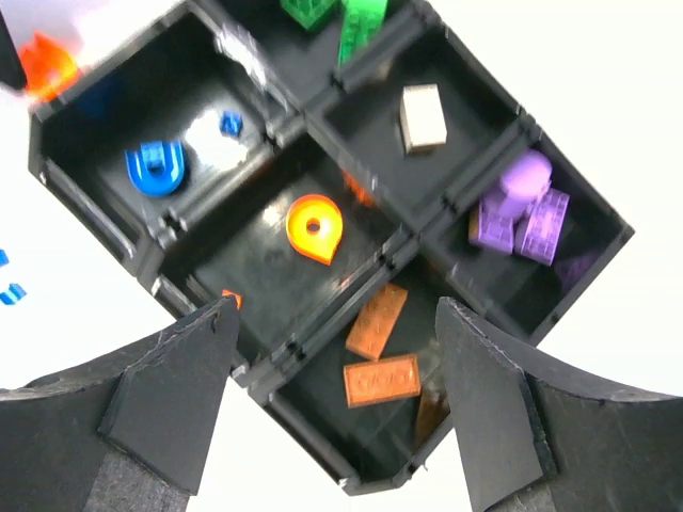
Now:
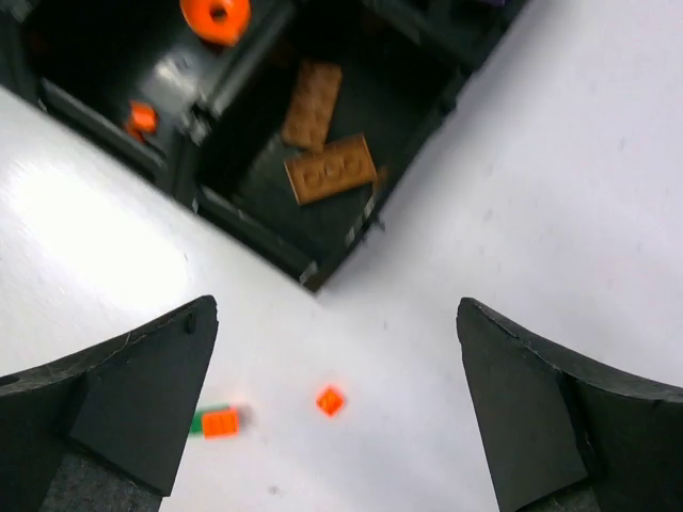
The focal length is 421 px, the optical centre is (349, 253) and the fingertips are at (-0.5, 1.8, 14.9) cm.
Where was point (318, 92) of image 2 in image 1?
[383, 310]
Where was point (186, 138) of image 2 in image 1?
[278, 367]
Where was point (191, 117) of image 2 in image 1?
[287, 353]
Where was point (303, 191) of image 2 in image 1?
[355, 394]
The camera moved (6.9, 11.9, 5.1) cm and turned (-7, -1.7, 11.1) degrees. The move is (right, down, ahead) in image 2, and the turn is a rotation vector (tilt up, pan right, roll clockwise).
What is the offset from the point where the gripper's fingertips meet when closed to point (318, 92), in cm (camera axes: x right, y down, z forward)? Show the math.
In image 1: (383, 310)
Lens distortion: small
Without the rotation = (383, 310) rotated by (7, 1.7, -11.1) degrees = (401, 250)
Disparity in y = 250 - 92 = 158 px
Pixels from centre = 250 - 253 = -3 px
Depth = (focal length × move down - pixels from centre × move ahead) / disparity = (421 × 11.9 - (-3) × 5.1) / 158 = (5009.9 - (-15.3)) / 158 = 5025.2 / 158 = 31.8 cm
Right of the camera ≈ -2.4 cm
Down from the camera ≈ -12.3 cm
Offset = (right, down, depth) - fingertips = (-2.4, -12.3, 31.8) - (-0.5, 1.8, 14.9) = (-1.9, -14.1, 16.9) cm
Between the fingers? no
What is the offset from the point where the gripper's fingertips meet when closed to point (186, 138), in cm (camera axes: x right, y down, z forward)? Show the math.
In image 1: (278, 367)
Lens distortion: small
Without the rotation = (278, 367) rotated by (7, 1.7, -11.1) degrees = (310, 323)
Disparity in y = 323 - 138 = 185 px
Pixels from centre = 323 - 253 = 70 px
Depth = (focal length × move down - pixels from centre × move ahead) / disparity = (421 × 11.9 - 70 × 5.1) / 185 = (5009.9 - 357) / 185 = 4652.9 / 185 = 25.2 cm
Right of the camera ≈ -9.8 cm
Down from the camera ≈ -7.0 cm
Offset = (right, down, depth) - fingertips = (-9.8, -7.0, 25.2) - (-0.5, 1.8, 14.9) = (-9.3, -8.8, 10.3) cm
Between the fingers? no
